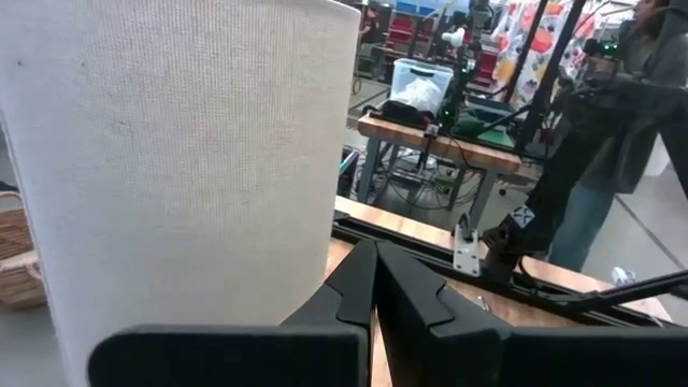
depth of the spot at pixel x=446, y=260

Roughly 28.0 inches.

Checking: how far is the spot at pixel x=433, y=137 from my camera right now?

About 65.3 inches.

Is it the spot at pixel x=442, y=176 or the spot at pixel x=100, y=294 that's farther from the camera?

It's the spot at pixel x=442, y=176.

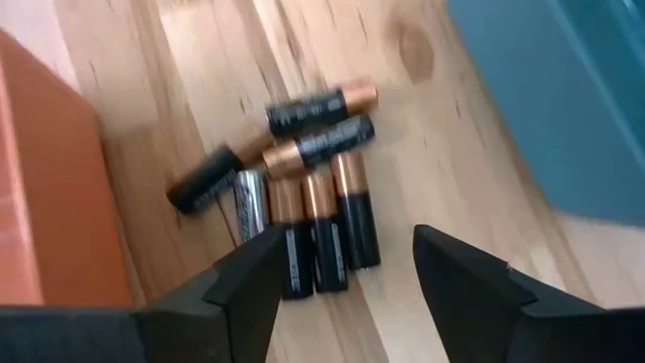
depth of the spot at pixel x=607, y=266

Roughly 5.9 inches.

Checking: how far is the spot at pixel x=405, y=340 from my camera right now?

About 5.5 inches.

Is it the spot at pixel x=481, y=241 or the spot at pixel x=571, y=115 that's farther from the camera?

It's the spot at pixel x=481, y=241.

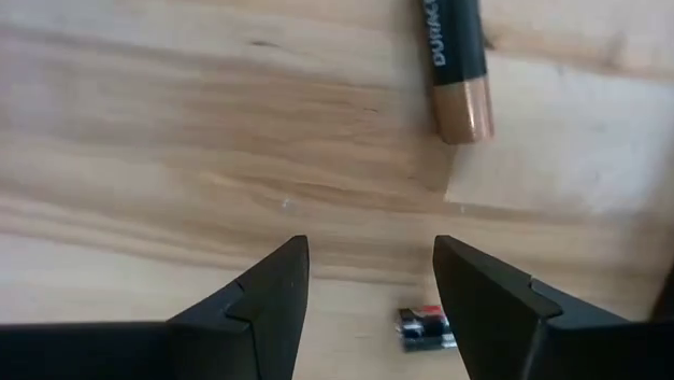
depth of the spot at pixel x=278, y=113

Roughly 4.1 inches.

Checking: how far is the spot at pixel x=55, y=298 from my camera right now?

About 4.6 inches.

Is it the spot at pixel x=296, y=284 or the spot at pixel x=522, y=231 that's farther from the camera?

It's the spot at pixel x=522, y=231.

